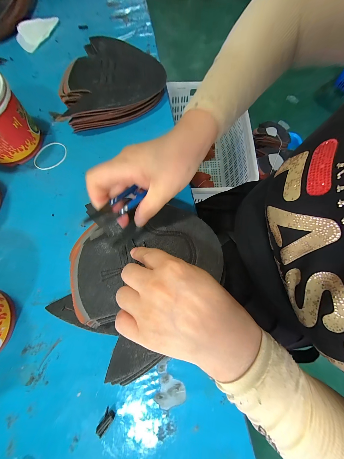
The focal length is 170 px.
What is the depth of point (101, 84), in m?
0.301
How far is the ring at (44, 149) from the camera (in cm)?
30.1
